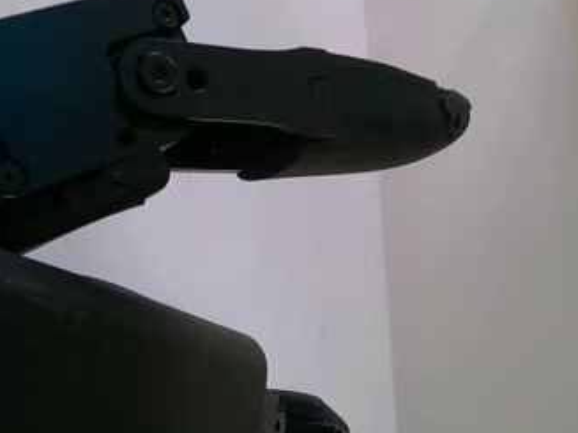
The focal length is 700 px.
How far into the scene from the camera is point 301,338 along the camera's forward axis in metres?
0.383

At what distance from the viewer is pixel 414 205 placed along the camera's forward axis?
2.327 ft

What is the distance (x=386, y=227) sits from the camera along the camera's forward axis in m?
0.716

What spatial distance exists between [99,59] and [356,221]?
420mm

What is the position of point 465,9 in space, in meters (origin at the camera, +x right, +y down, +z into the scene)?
(0.189, -0.223, 0.761)

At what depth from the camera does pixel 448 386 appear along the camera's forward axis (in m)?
0.645

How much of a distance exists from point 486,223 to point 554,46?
0.631ft

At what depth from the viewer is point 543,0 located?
726mm

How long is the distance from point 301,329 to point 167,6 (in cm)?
30.4

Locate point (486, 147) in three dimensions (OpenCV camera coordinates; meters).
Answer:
(0.190, -0.068, 0.699)

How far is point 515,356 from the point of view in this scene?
0.627 m

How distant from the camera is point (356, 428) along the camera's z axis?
430mm

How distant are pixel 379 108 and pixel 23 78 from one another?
0.173 ft

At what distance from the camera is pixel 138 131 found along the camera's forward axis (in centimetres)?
8.9

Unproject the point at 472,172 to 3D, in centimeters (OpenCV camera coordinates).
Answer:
(17.6, -4.4, 69.6)

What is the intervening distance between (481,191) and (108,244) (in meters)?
0.507

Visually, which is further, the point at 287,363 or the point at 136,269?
the point at 287,363

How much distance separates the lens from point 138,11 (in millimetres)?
93

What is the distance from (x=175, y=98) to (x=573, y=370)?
0.586 metres
